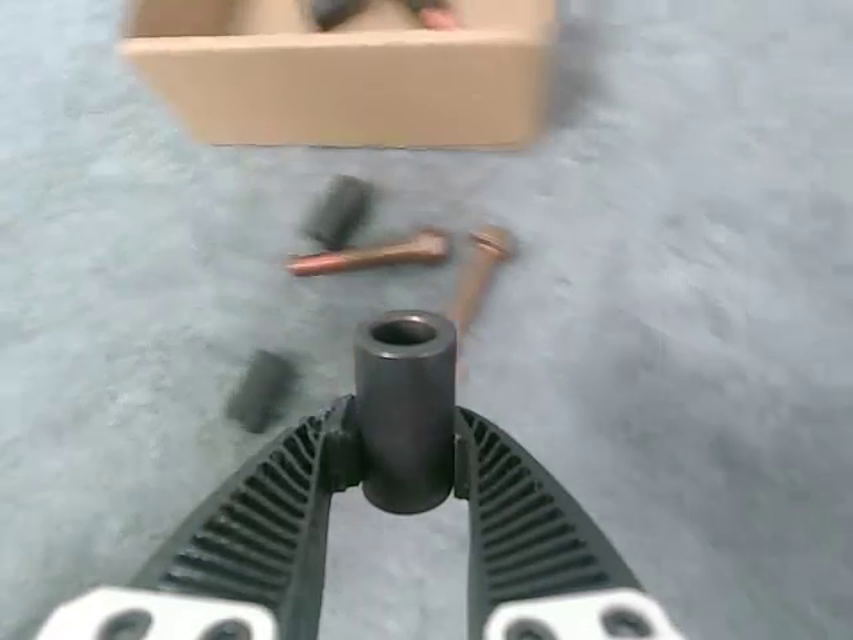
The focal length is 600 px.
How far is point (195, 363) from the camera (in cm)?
28.0
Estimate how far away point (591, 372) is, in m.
0.250
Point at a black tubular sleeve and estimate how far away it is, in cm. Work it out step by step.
Pixel: (405, 400)
Edge pixels: (405, 311), (405, 514)
Span in the image = 514 - 311 = 203 px
Physical span ≈ 4.2 cm
Depth = focal length × physical span / span in the image = 600 × 4.2 / 203 = 12.4 cm
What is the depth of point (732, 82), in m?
0.293
